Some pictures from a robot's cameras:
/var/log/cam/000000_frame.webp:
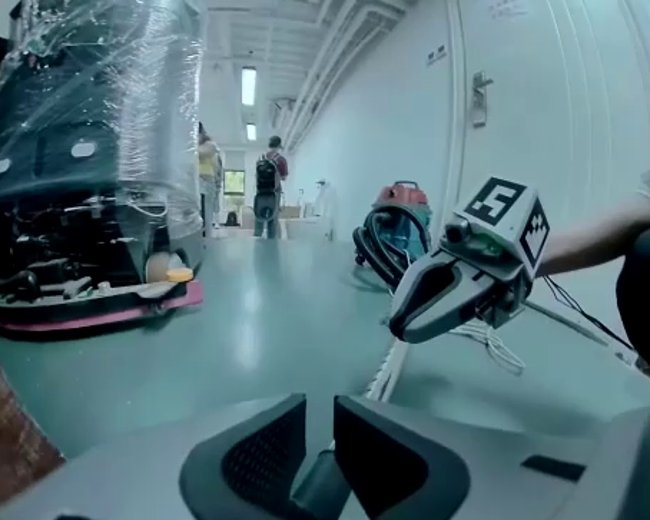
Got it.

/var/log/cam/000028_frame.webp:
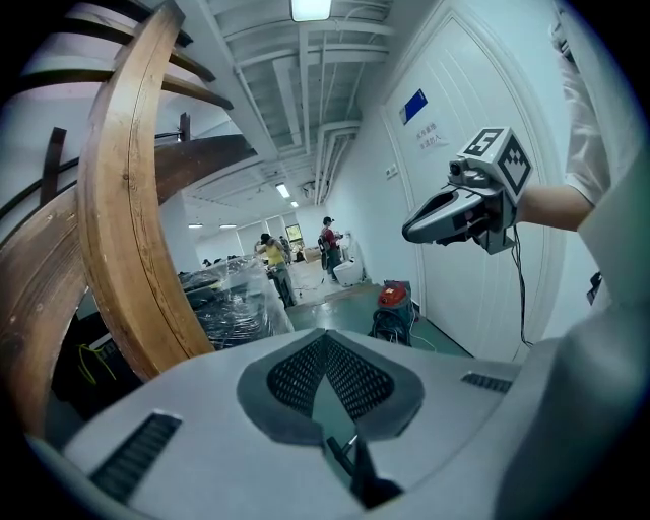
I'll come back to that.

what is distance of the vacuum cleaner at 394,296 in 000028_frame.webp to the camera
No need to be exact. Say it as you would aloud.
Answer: one thousand two hundred seventy-four millimetres
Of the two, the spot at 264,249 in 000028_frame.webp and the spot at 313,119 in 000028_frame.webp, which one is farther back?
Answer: the spot at 264,249 in 000028_frame.webp
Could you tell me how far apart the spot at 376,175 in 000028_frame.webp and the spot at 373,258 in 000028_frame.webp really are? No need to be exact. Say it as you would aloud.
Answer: one thousand four hundred fifty-five millimetres
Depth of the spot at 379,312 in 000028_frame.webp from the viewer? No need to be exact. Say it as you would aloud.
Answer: one thousand two hundred eighty-nine millimetres
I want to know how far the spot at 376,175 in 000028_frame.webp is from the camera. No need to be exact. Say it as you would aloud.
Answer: one thousand six hundred forty-five millimetres
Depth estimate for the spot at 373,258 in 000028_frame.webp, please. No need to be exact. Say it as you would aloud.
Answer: two thousand six hundred eighty-one millimetres
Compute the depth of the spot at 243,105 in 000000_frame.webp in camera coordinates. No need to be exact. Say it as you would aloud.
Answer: three thousand eight hundred twenty-three millimetres
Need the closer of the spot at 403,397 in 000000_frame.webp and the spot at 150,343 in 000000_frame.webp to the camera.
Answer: the spot at 403,397 in 000000_frame.webp
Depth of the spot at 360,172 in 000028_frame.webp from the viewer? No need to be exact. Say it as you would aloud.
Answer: two thousand forty-one millimetres
